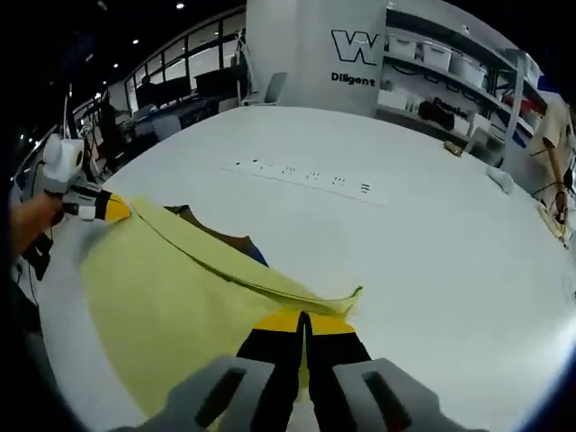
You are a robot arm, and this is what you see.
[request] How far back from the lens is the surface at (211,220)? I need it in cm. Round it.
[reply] 22 cm
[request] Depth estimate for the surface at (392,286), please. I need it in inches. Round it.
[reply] 6 in
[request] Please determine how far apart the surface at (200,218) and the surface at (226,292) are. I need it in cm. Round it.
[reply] 12 cm
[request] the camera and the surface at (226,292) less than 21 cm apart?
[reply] Yes
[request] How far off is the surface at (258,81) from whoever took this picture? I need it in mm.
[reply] 1794 mm
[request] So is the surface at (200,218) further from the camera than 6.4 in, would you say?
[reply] Yes
